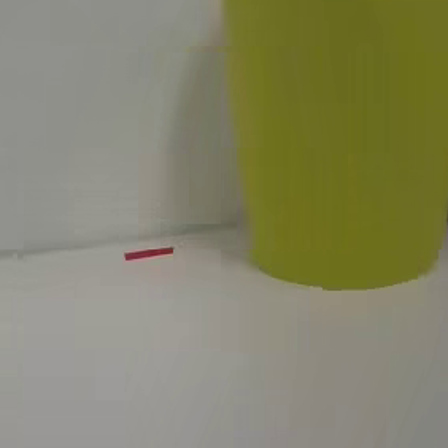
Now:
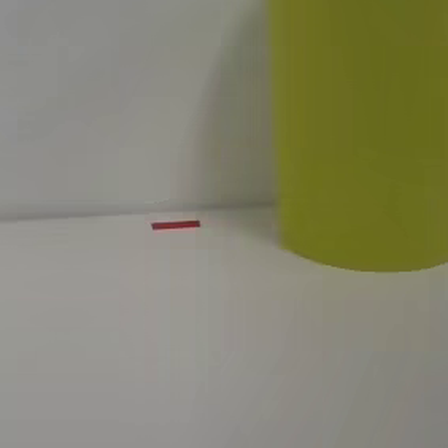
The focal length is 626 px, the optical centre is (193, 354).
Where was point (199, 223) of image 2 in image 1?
[172, 250]
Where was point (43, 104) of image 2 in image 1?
[8, 140]
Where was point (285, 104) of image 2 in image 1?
[249, 128]
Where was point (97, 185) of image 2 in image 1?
[68, 218]
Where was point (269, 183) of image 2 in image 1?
[240, 205]
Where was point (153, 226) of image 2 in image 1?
[126, 256]
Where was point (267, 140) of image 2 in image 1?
[236, 163]
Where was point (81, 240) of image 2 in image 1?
[54, 275]
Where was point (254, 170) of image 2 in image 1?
[225, 193]
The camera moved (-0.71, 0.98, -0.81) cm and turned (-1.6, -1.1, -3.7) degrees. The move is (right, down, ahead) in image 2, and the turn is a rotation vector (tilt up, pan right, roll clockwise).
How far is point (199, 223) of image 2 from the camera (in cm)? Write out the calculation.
Match in image 1: (172, 250)
Lens distortion: small
With the camera's turn undone = (172, 250) rotated by (1.6, 1.1, 3.7) degrees = (191, 231)
Shift in x = 191 - 199 = -8 px, too small to triangulate
Estimated depth ≈ 59.5 cm
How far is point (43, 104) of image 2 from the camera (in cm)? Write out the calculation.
Match in image 1: (8, 140)
Lens distortion: small
With the camera's turn undone = (8, 140) rotated by (1.6, 1.1, 3.7) degrees = (34, 110)
Shift in x = 34 - 43 = -9 px, too small to triangulate
Estimated depth ≈ 56.5 cm
